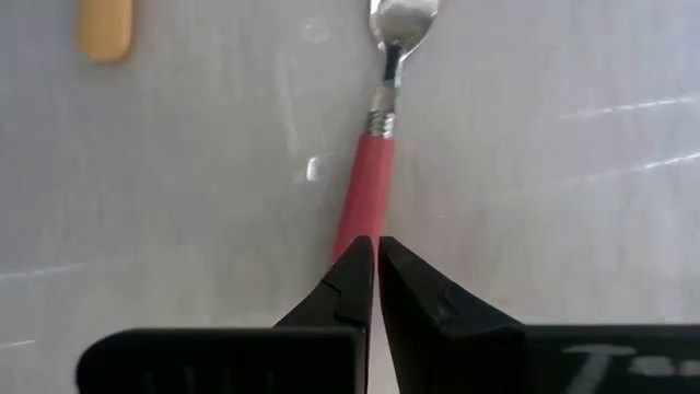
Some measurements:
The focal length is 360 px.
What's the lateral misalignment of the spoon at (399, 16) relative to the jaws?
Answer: 9 mm right
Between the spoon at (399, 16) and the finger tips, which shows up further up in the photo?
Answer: the spoon at (399, 16)
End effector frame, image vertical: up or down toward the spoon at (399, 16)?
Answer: up
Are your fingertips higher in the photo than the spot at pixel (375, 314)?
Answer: yes
